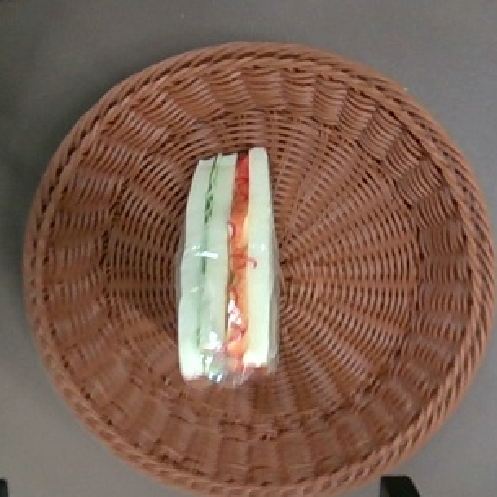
Can the hand, opened 8 centimeters, get around the sandwich? Yes.
Find the distance between the round reddish-brown basket at (400, 240) and the sandwich at (225, 266). I need it in cm. 13.2 centimeters.
Which is nearer to us in this shot, the sandwich or the round reddish-brown basket? The sandwich.
